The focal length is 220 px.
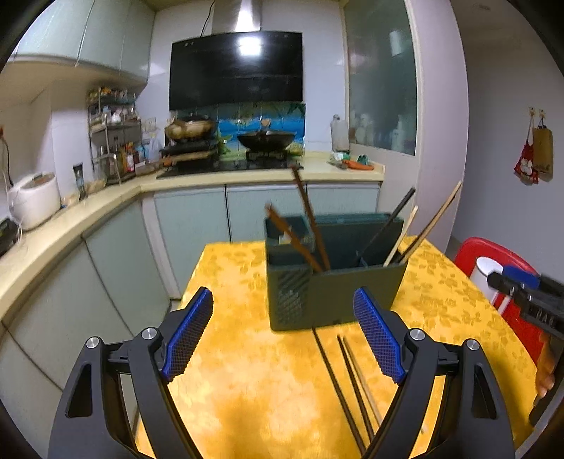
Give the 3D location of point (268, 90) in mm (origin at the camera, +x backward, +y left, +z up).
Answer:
(-1108, 77, 873)

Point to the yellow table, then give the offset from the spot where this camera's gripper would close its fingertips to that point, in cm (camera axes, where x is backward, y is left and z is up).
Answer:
[246, 370], offset (-12.3, 4.8, -15.1)

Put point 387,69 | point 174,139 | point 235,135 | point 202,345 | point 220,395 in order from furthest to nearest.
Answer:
point 235,135
point 174,139
point 387,69
point 202,345
point 220,395

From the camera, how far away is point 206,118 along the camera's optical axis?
3.320 feet

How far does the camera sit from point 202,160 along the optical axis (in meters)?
1.029

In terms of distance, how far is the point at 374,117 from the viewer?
987mm

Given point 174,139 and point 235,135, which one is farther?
point 235,135

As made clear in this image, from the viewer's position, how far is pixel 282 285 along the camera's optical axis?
0.889 ft

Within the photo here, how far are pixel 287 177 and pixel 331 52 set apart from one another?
3.587 feet

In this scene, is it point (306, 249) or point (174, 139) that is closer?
point (306, 249)

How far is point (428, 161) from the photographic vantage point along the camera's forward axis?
678 mm

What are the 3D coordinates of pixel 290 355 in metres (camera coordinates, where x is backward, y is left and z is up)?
(-0.278, -0.013, -0.173)

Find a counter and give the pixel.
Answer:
(88, 219)

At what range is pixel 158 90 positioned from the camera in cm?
109.1

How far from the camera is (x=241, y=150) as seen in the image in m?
1.383

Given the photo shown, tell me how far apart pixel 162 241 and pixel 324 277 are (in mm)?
1007

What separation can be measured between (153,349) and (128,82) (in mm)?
1591

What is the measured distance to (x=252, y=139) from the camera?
99.7cm

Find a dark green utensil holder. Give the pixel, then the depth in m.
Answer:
[331,281], 0.275 m

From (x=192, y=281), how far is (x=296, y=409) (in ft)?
1.068
